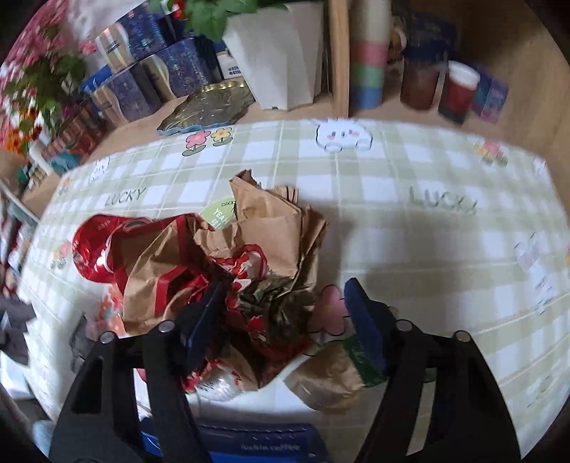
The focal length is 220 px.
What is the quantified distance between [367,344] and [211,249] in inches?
3.63

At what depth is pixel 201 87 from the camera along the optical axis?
1.521ft

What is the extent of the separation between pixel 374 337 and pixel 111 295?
0.247 metres

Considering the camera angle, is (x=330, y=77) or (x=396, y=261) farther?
(x=330, y=77)

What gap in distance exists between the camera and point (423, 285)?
0.484ft

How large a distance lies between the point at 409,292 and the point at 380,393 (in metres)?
0.081

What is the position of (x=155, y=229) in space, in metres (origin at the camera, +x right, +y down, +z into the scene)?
(-0.081, 0.001, 0.121)

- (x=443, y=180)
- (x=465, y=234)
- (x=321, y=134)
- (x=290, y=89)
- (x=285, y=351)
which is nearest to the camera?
(x=285, y=351)

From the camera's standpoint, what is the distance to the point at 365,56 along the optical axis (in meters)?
0.238

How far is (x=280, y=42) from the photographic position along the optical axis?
0.224m

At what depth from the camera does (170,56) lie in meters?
0.363

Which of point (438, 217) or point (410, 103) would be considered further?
point (410, 103)

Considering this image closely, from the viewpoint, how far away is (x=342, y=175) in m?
0.214

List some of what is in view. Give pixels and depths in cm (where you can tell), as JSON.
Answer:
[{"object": "crumpled brown-and-red paper bag", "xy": [227, 263], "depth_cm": 11.6}, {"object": "small brown-and-green sachet", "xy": [334, 373], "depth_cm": 10.5}, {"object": "crushed red can", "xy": [96, 249]}]

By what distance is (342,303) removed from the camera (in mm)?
152

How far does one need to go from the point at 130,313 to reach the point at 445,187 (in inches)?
11.83

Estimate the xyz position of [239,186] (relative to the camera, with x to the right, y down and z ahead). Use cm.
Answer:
(-2.9, -2.7, 13.8)

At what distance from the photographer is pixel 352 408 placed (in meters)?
0.109
